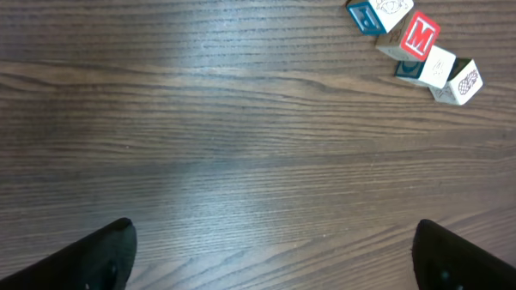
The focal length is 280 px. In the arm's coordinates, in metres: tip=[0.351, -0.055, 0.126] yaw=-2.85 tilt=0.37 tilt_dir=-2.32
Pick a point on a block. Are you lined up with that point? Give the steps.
Block: pixel (382, 3)
Going straight down, the gripper lands at: (213, 133)
Offset right in the picture ≈ 0.120 m
Offset up in the picture ≈ 0.098 m
Picture right, in the arm's axes = (cos(yaw), sin(yaw)) = (cos(-2.85), sin(-2.85)) = (-0.958, -0.287)
Picture up, in the arm's axes = (-sin(yaw), cos(yaw)) = (0.287, -0.958)
Move = offset right × picture right + offset up × picture up = 0.120 × (-0.958, -0.287) + 0.098 × (0.287, -0.958) = (-0.087, -0.128) m
Goal = tip + move = (0.351, -0.055) + (-0.087, -0.128) = (0.264, -0.183) m
Distance to move = √((-0.087)² + (-0.128)²) = 0.155 m
Lined up (within 0.02 m)? 0.155 ≥ 0.02, so no
